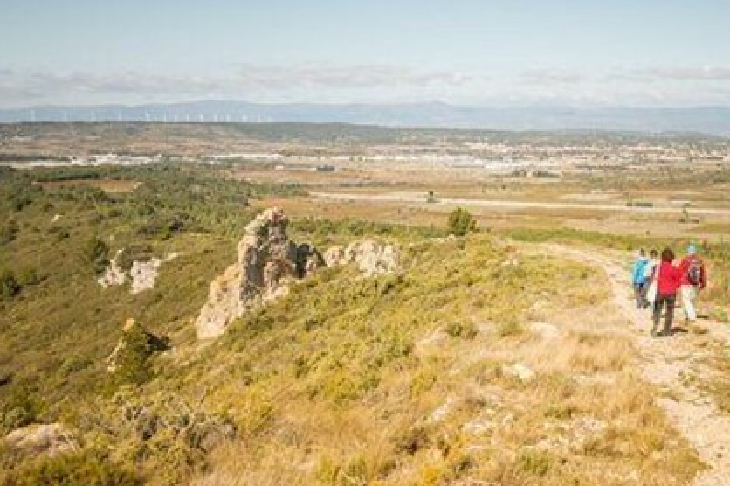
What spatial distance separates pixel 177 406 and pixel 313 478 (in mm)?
3467

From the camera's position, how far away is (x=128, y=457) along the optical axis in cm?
712

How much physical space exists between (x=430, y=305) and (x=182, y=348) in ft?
76.2

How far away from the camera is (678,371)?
11234mm

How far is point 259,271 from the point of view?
4292cm

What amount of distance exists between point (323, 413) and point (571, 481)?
453cm

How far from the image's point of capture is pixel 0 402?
145ft

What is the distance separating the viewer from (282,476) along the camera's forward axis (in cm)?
650

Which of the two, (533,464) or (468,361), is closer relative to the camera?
(533,464)

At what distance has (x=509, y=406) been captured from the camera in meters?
9.04

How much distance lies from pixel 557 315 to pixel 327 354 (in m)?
6.07

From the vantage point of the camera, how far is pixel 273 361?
70.1 ft

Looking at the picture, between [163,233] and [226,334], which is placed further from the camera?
[163,233]

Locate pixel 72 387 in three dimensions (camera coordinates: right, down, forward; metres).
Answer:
(-17.21, 8.90, 42.94)

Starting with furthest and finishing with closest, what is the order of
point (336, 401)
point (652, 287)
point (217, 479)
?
point (652, 287) > point (336, 401) > point (217, 479)

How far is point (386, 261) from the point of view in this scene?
4129cm

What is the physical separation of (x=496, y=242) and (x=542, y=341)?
29632 mm

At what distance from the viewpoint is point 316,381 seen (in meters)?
12.8

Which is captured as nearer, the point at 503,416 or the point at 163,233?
the point at 503,416

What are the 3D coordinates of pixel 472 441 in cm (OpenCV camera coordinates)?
(129, 238, 772)

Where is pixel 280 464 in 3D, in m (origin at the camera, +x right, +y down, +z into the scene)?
(-0.84, 2.32, 7.02)

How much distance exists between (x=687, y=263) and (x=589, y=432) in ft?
27.4

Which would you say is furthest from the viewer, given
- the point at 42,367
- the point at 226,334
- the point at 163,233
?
the point at 163,233
